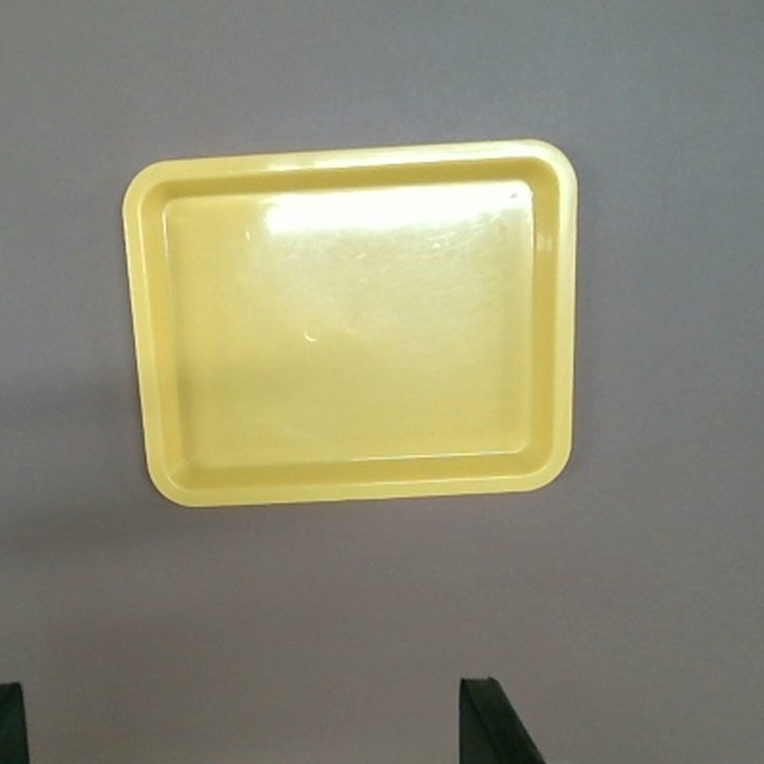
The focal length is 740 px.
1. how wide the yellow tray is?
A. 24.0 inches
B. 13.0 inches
B. 13.0 inches
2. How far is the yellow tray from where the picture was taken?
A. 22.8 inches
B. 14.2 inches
A. 22.8 inches
